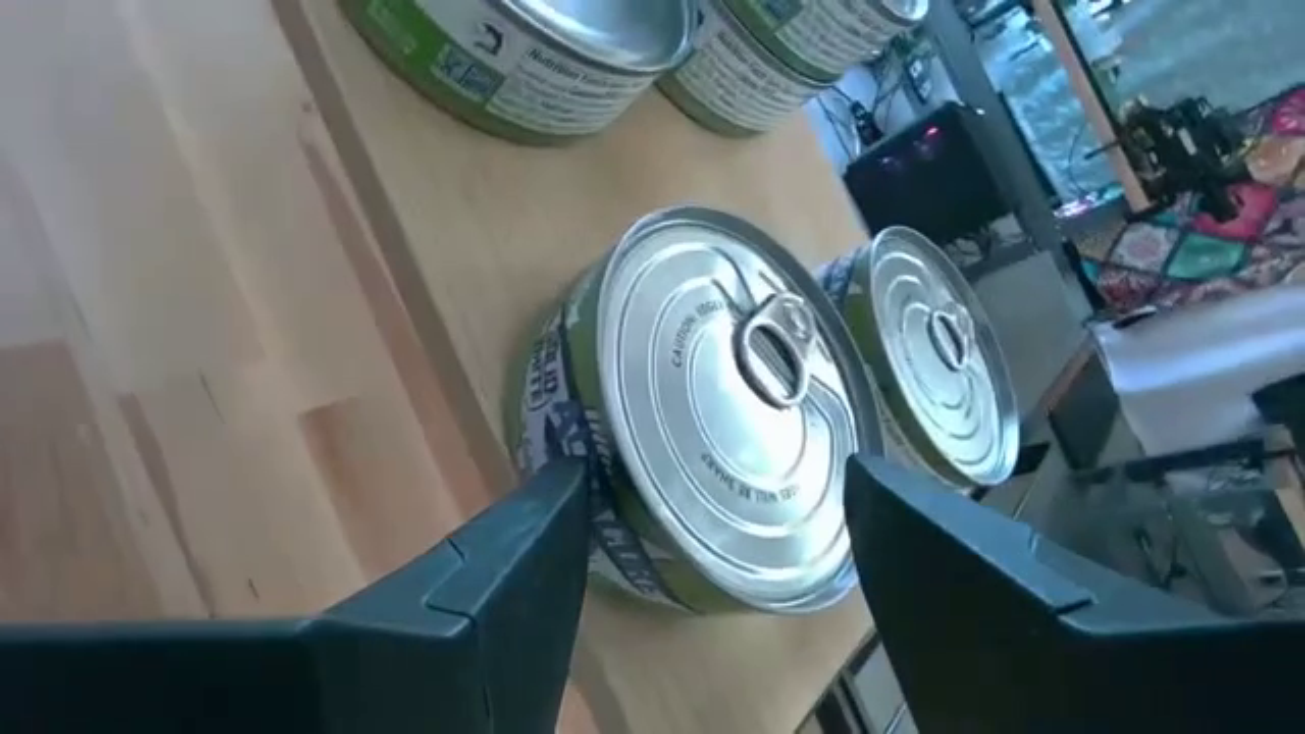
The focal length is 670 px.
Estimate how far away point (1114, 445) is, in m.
3.864
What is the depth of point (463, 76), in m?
0.142
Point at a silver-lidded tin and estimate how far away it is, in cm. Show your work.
Location: (904, 296)
Edges: (877, 234), (977, 484)
Size in pixels = sqrt((977 - 877)**2 + (484 - 234)**2) = 269 px
Actual size ~ 8.1 cm
Depth = focal length * actual size / size in pixels = 670 * 8.1 / 269 = 20.2 cm
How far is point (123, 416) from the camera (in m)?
0.210
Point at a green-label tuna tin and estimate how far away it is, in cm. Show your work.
Location: (696, 386)
Edges: (594, 267), (827, 606)
Size in pixels = sqrt((827 - 594)**2 + (606 - 267)**2) = 411 px
Actual size ~ 7.9 cm
Depth = focal length * actual size / size in pixels = 670 * 7.9 / 411 = 12.9 cm
